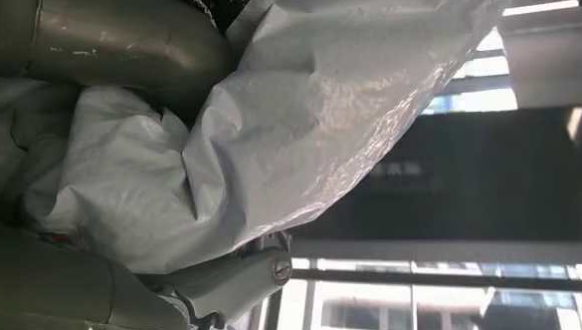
The z-distance from the camera to the spot at (515, 169) is 1.1 feet.
From the lens, the spot at (354, 283) is about 8.5 feet away.
The actual distance between the spot at (405, 158) and the spot at (298, 308) is close to 7.8 feet.
The z-distance from the camera to the spot at (405, 158) is 1.2 feet.
